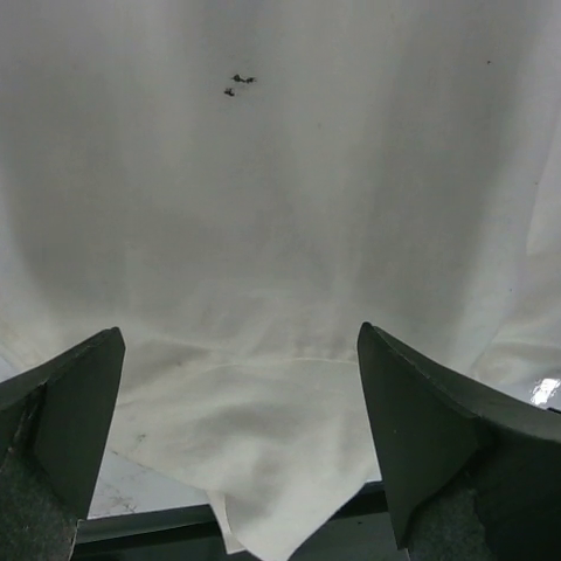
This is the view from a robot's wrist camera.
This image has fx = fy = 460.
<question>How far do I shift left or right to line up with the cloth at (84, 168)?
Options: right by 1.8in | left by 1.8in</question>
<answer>left by 1.8in</answer>
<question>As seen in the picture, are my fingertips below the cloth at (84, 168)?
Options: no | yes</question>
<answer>yes</answer>
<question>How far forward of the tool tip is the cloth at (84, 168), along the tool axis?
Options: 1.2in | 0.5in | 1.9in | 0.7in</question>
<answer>1.2in</answer>
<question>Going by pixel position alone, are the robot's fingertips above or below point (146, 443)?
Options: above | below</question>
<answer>above</answer>
